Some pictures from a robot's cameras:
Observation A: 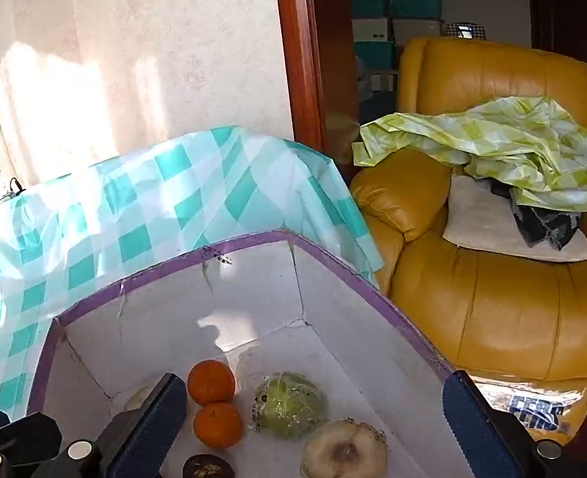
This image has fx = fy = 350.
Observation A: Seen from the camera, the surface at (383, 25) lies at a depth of 3.338 m.
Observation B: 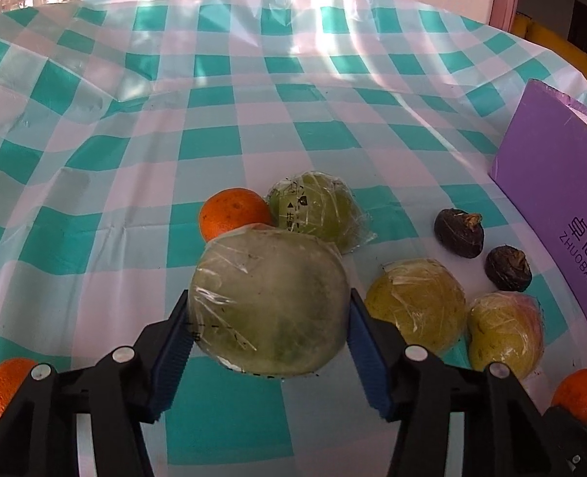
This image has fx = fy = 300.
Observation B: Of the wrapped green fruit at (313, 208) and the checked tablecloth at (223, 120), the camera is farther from the checked tablecloth.
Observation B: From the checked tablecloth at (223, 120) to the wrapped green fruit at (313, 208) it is 0.186 m.
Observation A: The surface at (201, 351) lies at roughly 0.349 m from the camera.
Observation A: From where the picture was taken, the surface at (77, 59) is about 0.934 m away.
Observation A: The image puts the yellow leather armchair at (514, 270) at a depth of 0.728 m.
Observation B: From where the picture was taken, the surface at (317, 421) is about 0.123 m away.
